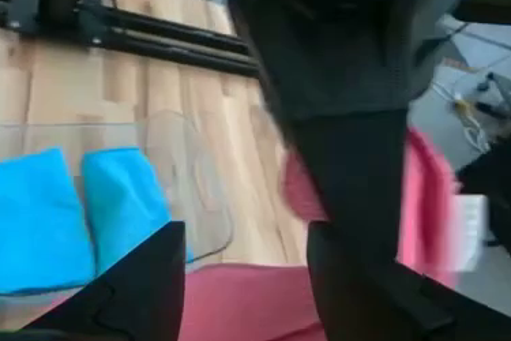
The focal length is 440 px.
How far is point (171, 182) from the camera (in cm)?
56.2
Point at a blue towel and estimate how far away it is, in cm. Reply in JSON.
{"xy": [32, 254], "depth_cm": 40.2}
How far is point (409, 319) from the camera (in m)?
0.062
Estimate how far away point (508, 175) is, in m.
2.072
